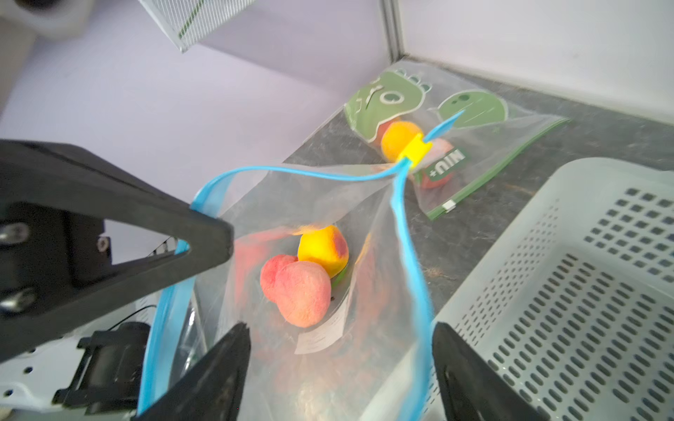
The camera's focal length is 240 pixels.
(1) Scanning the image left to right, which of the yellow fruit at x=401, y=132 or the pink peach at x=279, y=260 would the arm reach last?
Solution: The yellow fruit
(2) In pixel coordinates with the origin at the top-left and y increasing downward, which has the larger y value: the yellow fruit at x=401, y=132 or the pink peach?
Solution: The pink peach
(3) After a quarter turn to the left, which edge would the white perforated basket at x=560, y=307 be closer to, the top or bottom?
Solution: Top
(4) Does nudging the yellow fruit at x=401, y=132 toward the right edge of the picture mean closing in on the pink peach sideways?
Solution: No
